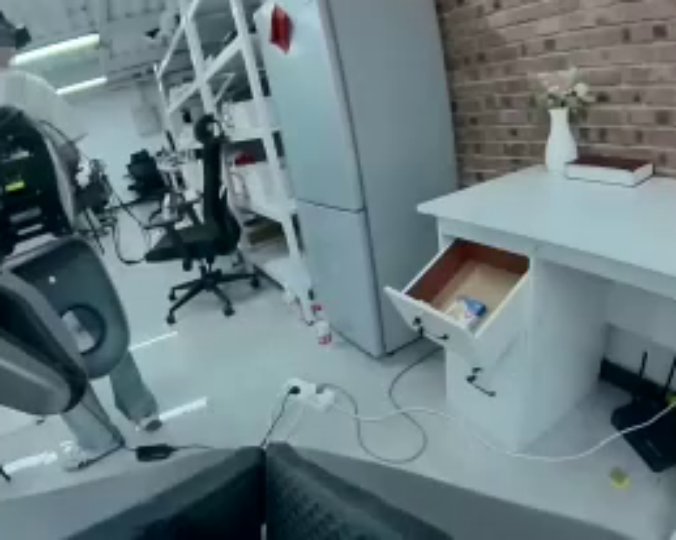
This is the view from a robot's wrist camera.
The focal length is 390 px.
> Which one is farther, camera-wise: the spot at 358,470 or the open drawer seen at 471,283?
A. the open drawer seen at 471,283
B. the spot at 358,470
A
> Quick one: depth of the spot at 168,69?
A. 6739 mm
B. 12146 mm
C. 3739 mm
C
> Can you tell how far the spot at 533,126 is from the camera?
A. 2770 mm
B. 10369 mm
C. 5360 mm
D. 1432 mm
D
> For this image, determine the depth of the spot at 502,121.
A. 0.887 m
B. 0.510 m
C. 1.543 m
C
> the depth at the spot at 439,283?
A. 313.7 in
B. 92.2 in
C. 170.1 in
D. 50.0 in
D
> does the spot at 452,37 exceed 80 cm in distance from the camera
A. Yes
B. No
A
